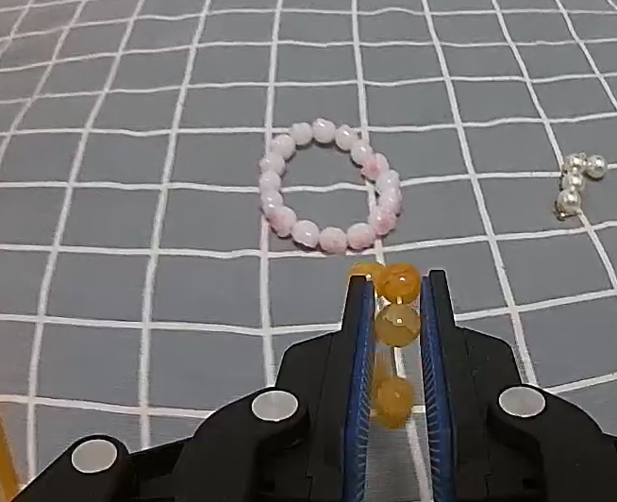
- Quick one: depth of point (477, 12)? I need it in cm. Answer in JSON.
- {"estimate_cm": 35.2}
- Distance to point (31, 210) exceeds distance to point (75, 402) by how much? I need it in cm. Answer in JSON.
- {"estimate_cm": 5.1}
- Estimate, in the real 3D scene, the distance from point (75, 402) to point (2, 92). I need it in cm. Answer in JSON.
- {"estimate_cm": 21.5}
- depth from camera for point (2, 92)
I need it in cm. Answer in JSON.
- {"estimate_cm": 32.2}
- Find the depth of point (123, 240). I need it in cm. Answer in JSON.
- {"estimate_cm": 25.4}
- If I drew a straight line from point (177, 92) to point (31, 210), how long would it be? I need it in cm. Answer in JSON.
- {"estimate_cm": 10.5}
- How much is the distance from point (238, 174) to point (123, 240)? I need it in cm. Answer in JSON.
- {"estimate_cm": 6.4}
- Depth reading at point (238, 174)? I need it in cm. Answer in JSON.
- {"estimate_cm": 27.6}
